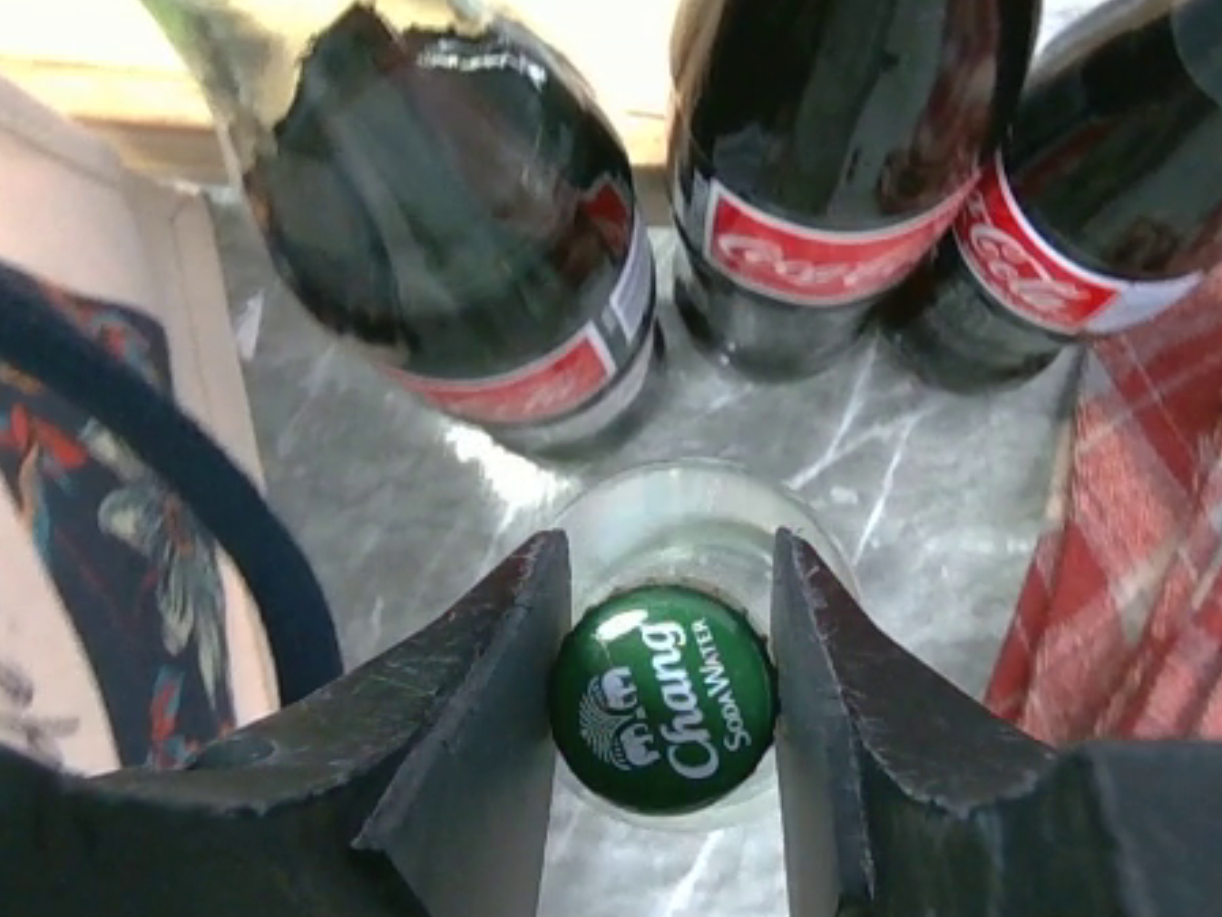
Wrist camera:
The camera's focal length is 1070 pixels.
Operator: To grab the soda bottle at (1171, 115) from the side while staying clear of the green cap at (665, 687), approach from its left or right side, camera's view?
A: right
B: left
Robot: A
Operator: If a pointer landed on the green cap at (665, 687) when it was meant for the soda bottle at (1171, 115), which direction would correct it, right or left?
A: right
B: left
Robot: A
